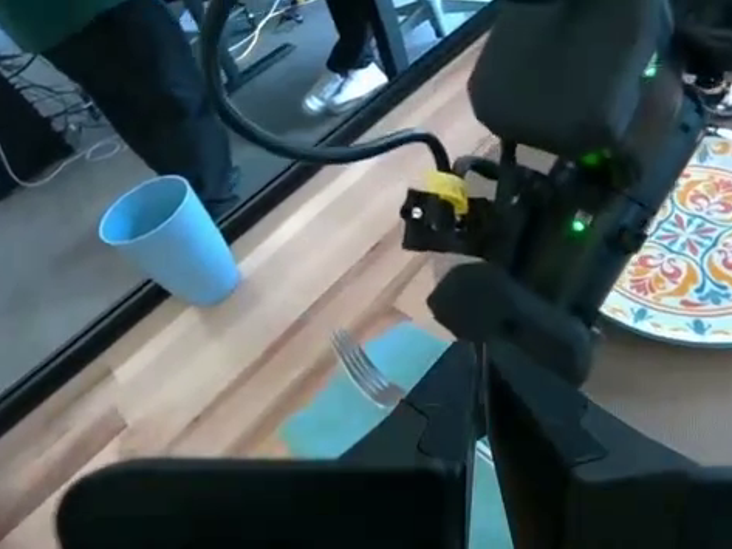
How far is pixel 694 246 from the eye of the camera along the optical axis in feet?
1.110

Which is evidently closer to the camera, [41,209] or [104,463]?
[104,463]

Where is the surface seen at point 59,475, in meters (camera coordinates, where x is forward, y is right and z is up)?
(0.402, -0.231, -0.153)

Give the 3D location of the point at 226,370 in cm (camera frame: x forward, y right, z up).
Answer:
(41.6, -11.1, -7.7)

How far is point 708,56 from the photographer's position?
184 mm

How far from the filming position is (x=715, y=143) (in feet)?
1.281

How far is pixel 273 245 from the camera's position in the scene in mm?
496

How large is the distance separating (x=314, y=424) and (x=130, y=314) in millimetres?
239

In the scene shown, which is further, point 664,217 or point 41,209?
point 41,209

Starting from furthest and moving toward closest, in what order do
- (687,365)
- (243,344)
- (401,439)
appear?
1. (243,344)
2. (687,365)
3. (401,439)

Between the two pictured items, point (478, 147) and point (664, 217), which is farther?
point (478, 147)

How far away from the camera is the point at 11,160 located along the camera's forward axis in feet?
9.477

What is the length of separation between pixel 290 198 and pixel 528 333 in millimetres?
396

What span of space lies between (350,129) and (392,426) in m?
0.537

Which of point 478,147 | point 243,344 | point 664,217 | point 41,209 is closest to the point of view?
point 664,217

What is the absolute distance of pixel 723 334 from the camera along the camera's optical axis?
284 mm

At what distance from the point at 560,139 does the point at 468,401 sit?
0.402 ft

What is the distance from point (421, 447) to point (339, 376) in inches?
12.61

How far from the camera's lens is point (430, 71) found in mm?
619

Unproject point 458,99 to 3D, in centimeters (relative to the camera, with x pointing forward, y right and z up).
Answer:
(56.5, 10.7, 20.0)

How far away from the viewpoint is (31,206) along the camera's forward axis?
258.8 centimetres

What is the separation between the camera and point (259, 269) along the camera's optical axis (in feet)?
1.579

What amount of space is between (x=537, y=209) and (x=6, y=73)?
11.562ft
